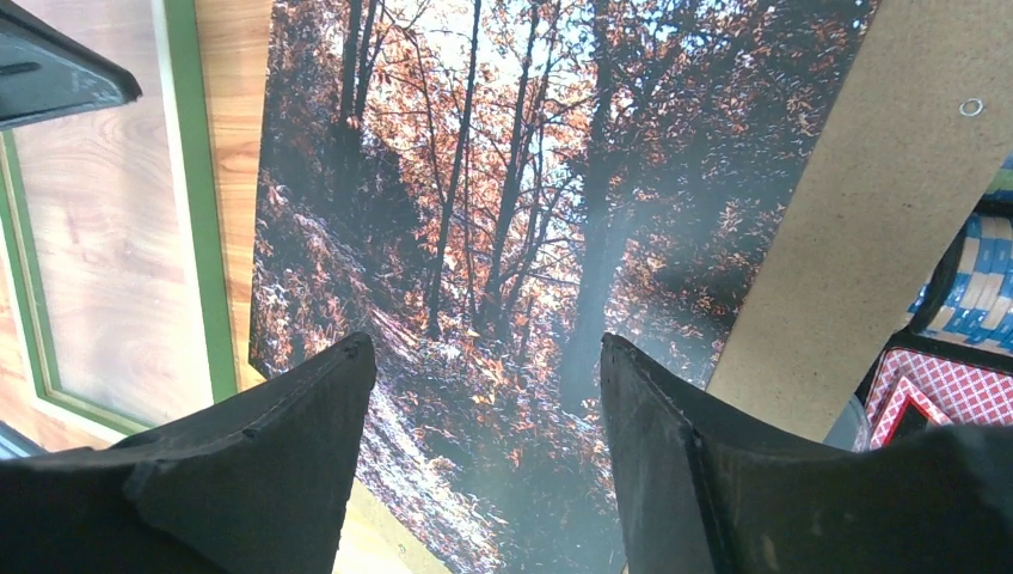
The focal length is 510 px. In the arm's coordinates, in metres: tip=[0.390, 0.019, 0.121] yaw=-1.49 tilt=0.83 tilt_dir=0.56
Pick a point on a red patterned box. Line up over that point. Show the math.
Red patterned box: pixel (945, 389)
Spot straight below the gripper: (556, 308)
Offset right in the image ≈ 0.128 m
Offset up in the image ≈ -0.020 m
Image right, in the arm's axes = (cos(yaw), sin(yaw)) = (cos(-1.49), sin(-1.49)) = (0.081, -0.997)
Image up, in the arm's axes = (-sin(yaw), cos(yaw)) = (0.997, 0.081)
Move = offset right × image right + offset up × image up = 0.128 × (0.081, -0.997) + (-0.020) × (0.997, 0.081) = (-0.010, -0.129) m
New position = tip + move = (0.390, 0.019) + (-0.010, -0.129) = (0.380, -0.110) m
Length of the move = √((-0.010)² + (-0.129)²) = 0.129 m
Lined up already (within 0.02 m)? 0.129 ≥ 0.02, so no
